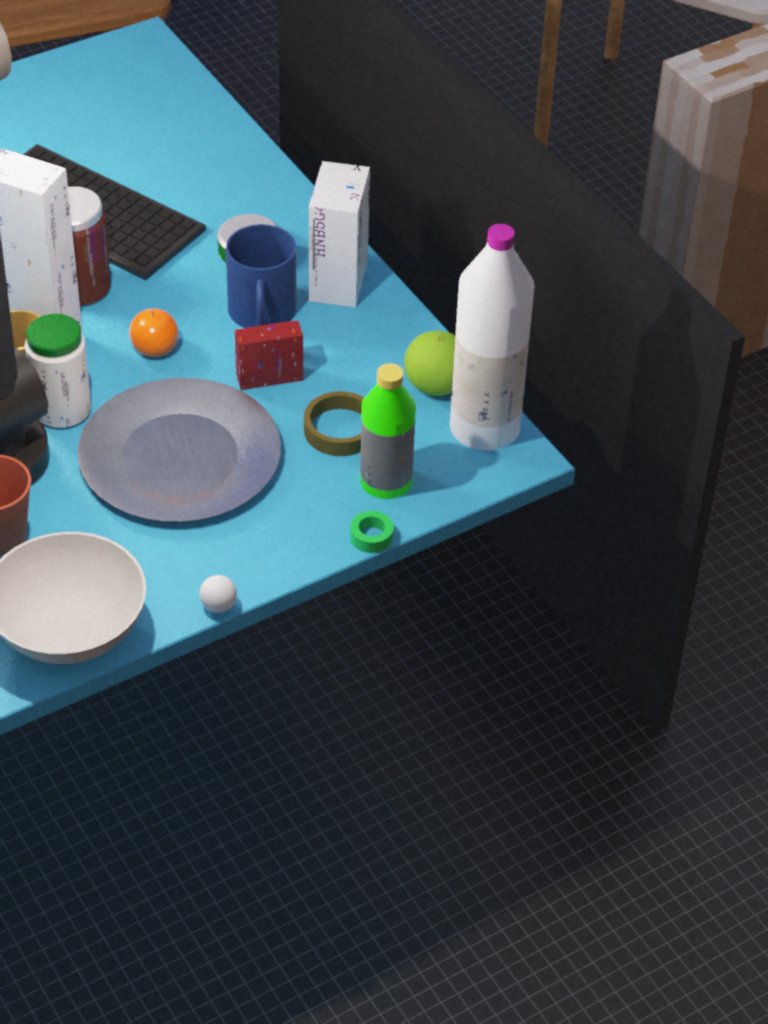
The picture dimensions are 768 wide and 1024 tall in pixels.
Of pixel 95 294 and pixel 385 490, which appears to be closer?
pixel 385 490

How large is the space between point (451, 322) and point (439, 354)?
0.628 m

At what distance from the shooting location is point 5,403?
254.8cm

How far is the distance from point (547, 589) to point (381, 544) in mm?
859

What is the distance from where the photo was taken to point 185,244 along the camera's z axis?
2.939 meters

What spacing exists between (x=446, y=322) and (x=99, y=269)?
69.5 centimetres

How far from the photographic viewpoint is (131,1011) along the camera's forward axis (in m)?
2.891

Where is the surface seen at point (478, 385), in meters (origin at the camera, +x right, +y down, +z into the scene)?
(0.114, -0.152, 2.619)

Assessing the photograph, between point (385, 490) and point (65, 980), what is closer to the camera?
point (385, 490)

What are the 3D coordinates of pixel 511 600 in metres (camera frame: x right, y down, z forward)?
(0.199, 0.138, 3.402)

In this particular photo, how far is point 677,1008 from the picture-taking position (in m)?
2.915

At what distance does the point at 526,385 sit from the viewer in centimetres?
318.6

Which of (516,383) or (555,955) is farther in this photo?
(555,955)

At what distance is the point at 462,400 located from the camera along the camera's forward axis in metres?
2.653

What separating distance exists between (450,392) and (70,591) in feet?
1.826

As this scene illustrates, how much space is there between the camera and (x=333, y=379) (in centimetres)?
277.6

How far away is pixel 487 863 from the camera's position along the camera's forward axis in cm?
306.5
